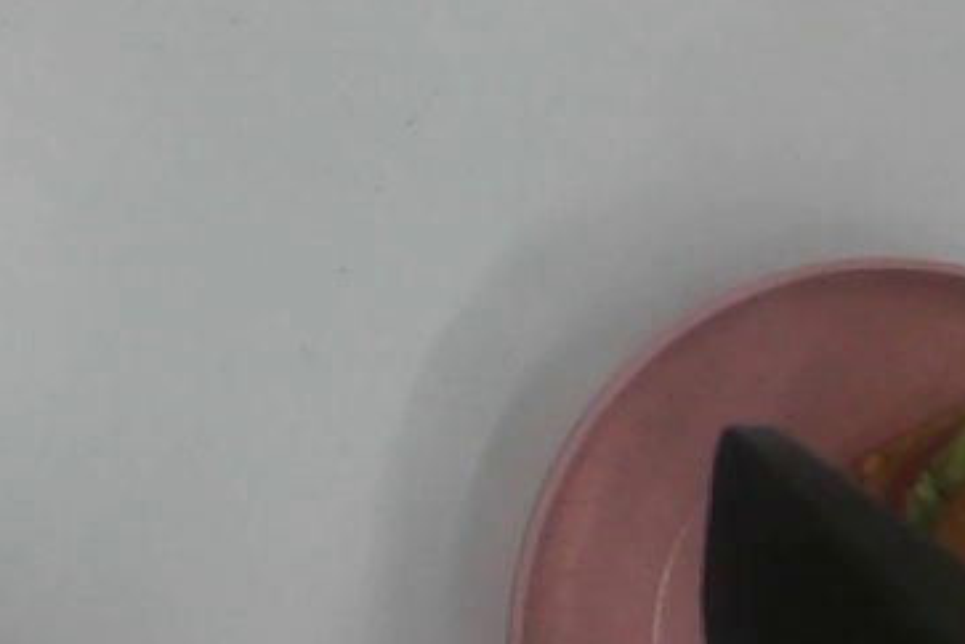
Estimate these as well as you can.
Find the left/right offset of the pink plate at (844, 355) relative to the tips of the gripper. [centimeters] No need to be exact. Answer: 14 cm right
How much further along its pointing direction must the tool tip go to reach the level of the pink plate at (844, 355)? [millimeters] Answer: Around 220 mm
